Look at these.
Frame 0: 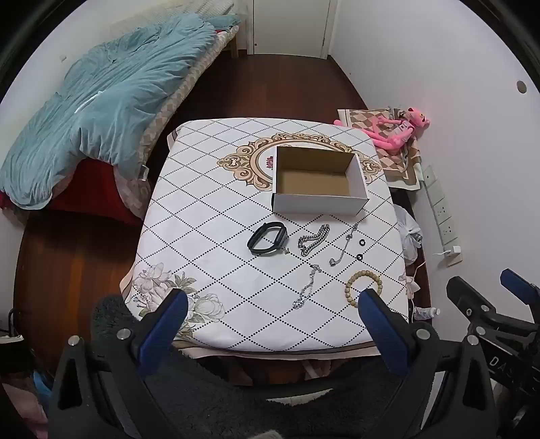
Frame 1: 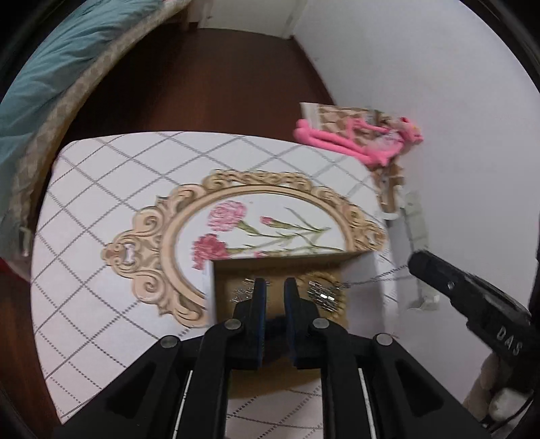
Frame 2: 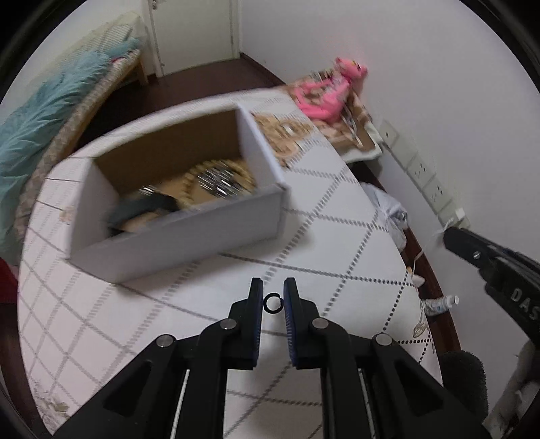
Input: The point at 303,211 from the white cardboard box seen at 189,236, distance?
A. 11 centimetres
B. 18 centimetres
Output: A
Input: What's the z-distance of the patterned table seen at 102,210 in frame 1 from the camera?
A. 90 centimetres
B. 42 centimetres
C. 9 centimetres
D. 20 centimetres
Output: D
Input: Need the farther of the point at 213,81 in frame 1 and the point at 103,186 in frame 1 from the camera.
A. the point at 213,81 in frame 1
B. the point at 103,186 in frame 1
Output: A
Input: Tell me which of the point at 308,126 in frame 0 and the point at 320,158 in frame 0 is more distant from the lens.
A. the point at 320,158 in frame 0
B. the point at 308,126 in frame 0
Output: B
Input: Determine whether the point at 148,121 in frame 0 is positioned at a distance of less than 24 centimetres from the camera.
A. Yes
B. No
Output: B
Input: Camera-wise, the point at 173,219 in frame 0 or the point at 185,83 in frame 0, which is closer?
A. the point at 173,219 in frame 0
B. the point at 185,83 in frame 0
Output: A
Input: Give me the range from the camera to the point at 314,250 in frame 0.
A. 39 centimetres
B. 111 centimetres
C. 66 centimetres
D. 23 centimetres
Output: A
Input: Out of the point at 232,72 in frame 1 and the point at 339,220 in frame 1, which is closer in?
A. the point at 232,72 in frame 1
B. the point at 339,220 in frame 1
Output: B
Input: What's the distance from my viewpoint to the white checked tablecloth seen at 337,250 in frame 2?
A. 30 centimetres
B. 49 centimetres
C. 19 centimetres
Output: C
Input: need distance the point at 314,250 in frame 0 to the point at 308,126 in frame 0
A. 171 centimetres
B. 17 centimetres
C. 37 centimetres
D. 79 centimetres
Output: C
